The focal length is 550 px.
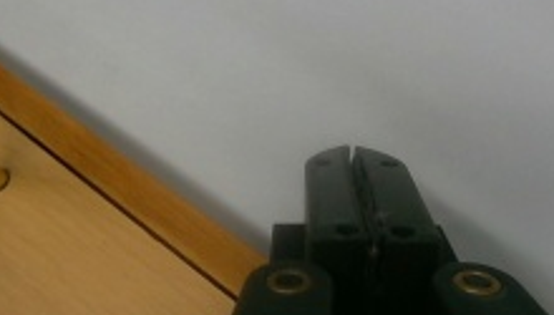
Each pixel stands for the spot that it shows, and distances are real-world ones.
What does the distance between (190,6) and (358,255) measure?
0.373 ft

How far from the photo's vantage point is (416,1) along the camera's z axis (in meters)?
0.154

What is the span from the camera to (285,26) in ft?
0.516

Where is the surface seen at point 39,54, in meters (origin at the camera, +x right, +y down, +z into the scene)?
(-0.071, -0.031, 0.168)

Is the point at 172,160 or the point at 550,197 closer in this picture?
the point at 550,197

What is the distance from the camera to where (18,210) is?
11.8 cm

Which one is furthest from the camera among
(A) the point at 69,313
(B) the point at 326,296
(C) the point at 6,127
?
(C) the point at 6,127

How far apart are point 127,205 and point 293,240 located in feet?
0.144

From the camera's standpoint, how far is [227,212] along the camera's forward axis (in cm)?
13.3

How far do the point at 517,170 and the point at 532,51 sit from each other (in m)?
0.035

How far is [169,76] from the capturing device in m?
0.155

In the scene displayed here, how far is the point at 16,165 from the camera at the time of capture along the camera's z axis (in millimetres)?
124

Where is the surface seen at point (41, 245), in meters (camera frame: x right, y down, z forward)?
(-0.048, 0.018, 0.113)

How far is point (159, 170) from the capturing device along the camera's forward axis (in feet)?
0.464

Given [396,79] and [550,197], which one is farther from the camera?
[396,79]

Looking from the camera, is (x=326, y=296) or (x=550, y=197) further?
(x=550, y=197)

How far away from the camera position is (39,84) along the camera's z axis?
0.162 metres

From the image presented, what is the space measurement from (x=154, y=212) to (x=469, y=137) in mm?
76

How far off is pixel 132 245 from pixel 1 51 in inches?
3.76

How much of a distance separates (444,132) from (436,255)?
0.063 meters

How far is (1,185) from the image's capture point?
0.399 feet

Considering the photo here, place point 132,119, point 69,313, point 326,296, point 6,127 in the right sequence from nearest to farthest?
point 326,296
point 69,313
point 6,127
point 132,119

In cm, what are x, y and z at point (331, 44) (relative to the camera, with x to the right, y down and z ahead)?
(1.5, -3.1, 15.1)
